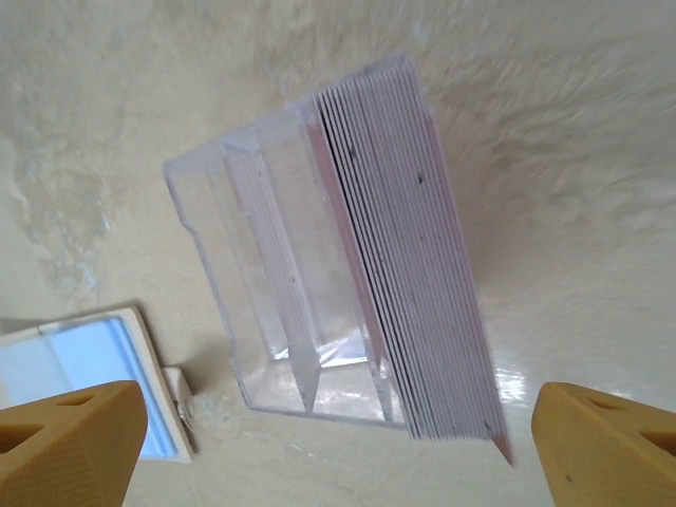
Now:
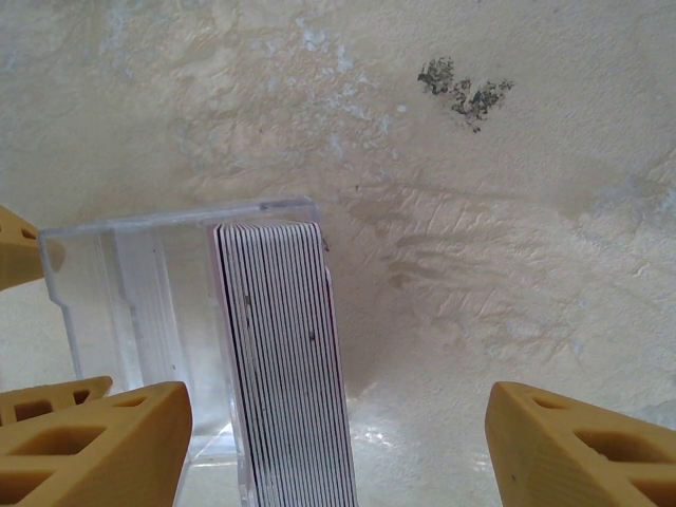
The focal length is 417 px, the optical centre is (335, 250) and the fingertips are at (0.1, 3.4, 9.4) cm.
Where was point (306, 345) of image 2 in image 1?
[417, 188]
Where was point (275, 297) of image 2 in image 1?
[379, 142]
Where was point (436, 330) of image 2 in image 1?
[554, 209]
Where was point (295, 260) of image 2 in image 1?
[394, 100]
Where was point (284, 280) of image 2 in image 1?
[385, 123]
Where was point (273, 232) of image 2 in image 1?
[368, 79]
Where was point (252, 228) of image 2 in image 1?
[348, 81]
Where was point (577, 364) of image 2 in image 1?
out of view
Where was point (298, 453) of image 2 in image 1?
[425, 302]
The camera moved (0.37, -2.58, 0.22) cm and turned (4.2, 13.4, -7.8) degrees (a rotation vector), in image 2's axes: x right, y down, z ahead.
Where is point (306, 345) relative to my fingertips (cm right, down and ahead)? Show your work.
In image 1: (417, 188)
Lens distortion: small
Without the rotation = (417, 188) rotated by (-4.2, -13.4, 7.8) degrees = (324, 225)
Shift in y = 225 - 345 = -120 px
Pixels from centre = 225 - 250 = -25 px
Depth = (focal length · move down - pixels from centre · move ahead) / shift = (417 · (-2.58) - (-25) · 0.22) / (-120) = (-1075.86 - (-5.5)) / (-120) = -1070.36 / (-120) = 8.9 cm
Right of the camera = (x - centre x) · depth / focal length = (306 - 335) · 8.9 / 417 = -0.6 cm
Down from the camera = (y - centre y) · depth / focal length = (345 - 250) · 8.9 / 417 = 2.0 cm
From the fingertips = (right, down, depth) - fingertips = (-0.6, 2.0, 8.9) - (0.1, 3.4, 9.4) = (-0.7, -1.4, -0.5) cm
If I closed now, would that point be between the fingertips? maybe
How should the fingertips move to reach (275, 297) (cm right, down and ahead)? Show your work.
In image 1: (379, 142)
Lens distortion: small
Without the rotation = (379, 142) rotated by (-4.2, -13.4, 7.8) degrees = (293, 174)
Shift in y = 174 - 297 = -123 px
Pixels from centre = 174 - 250 = -76 px
Depth = (focal length · move down - pixels from centre · move ahead) / shift = (417 · (-2.58) - (-76) · 0.22) / (-123) = (-1075.86 - (-16.72)) / (-123) = -1059.14 / (-123) = 8.6 cm
Right of the camera = (x - centre x) · depth / focal length = (275 - 335) · 8.6 / 417 = -1.2 cm
Down from the camera = (y - centre y) · depth / focal length = (297 - 250) · 8.6 / 417 = 1.0 cm
From the fingertips = (right, down, depth) - fingertips = (-1.2, 1.0, 8.6) - (0.1, 3.4, 9.4) = (-1.3, -2.4, -0.8) cm
If I closed now, would that point be between the fingertips? no
